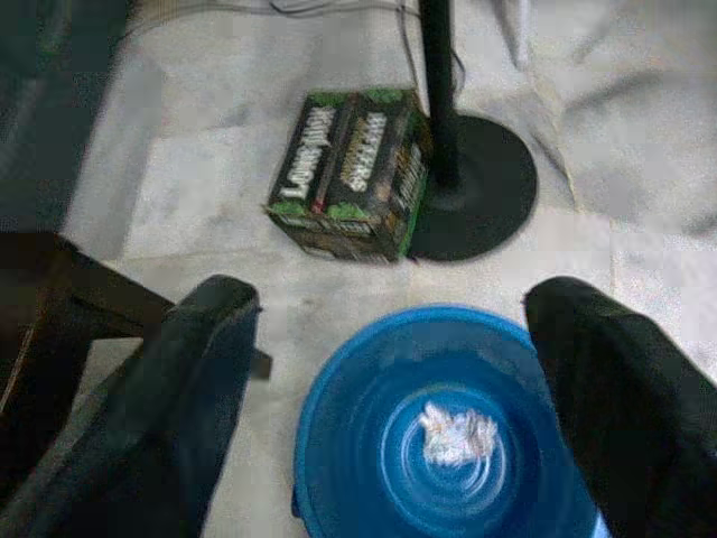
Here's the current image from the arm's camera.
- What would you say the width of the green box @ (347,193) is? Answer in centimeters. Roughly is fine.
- 22 cm
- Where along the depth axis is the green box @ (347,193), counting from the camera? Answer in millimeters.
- 631 mm
